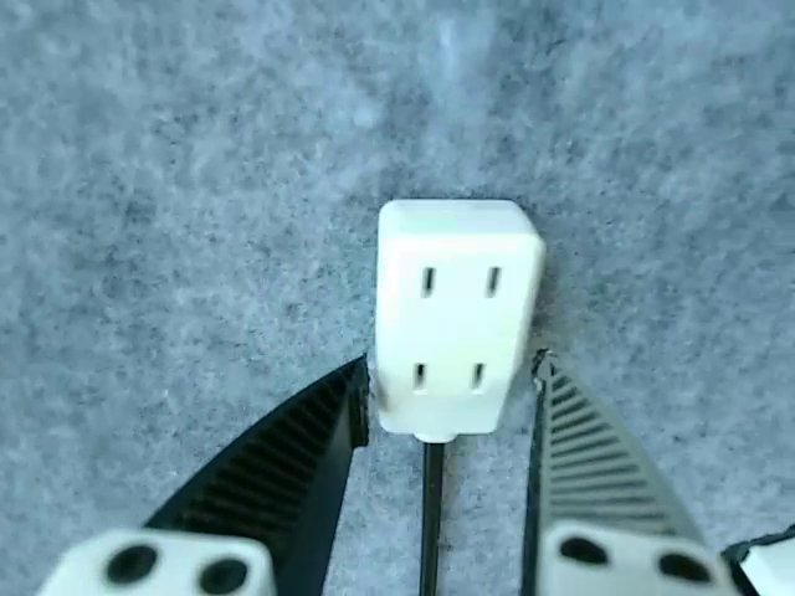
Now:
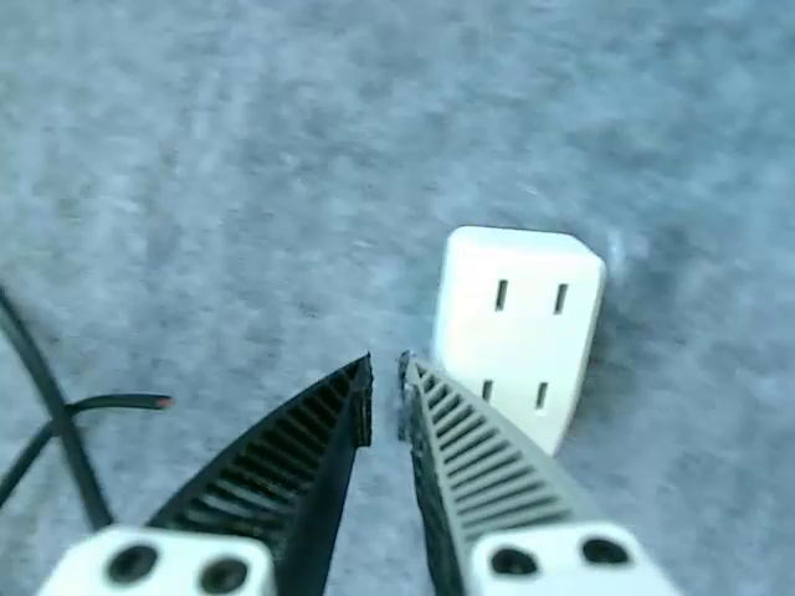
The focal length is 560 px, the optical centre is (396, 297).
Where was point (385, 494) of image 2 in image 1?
hidden
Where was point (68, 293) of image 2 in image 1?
out of view
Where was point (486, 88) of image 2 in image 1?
out of view
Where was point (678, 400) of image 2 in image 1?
[579, 216]
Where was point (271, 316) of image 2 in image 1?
[88, 229]
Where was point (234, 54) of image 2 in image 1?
out of view
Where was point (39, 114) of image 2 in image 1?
out of view
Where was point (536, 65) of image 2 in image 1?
out of view
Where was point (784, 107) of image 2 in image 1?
out of view
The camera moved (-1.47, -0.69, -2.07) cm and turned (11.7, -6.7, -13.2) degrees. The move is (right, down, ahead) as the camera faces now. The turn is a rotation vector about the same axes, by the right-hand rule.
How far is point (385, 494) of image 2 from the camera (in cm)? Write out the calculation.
In image 1: hidden, so can't triangulate
Estimated depth ≈ 15.4 cm
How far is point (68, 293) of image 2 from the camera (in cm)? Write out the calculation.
In image 1: out of view, so can't triangulate
Estimated depth ≈ 15.2 cm
